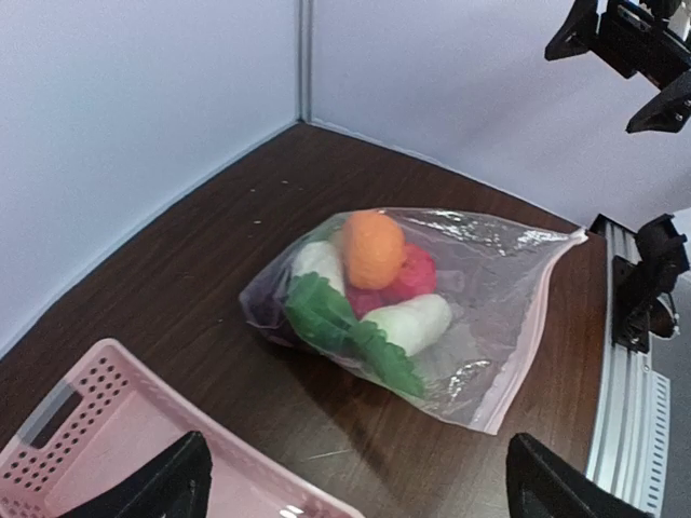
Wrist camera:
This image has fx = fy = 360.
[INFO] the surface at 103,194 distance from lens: 0.452 m
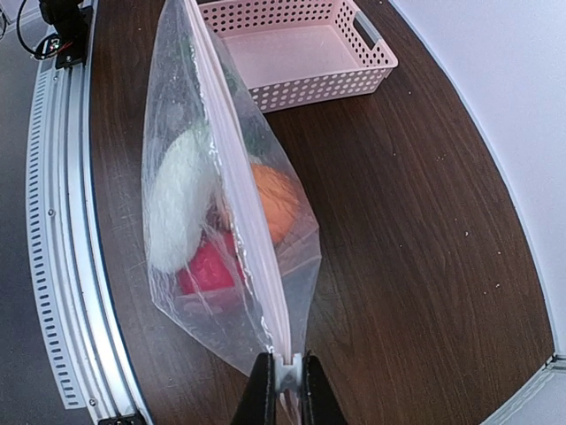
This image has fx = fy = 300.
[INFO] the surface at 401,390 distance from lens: 0.352 m
